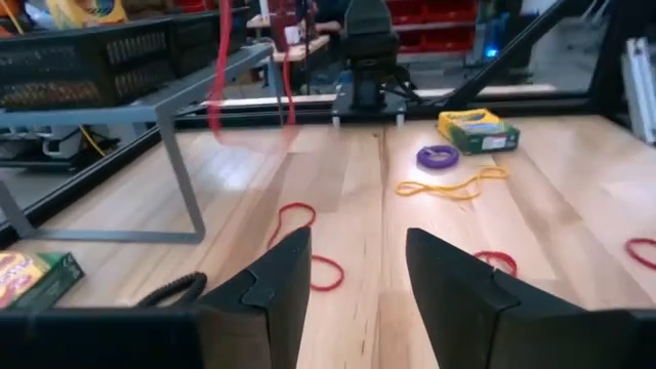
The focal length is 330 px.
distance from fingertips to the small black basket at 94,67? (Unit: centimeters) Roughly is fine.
25 centimeters

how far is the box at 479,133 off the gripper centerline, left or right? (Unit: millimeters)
179 millimeters right

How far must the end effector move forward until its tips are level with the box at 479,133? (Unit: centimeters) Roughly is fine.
33 centimeters

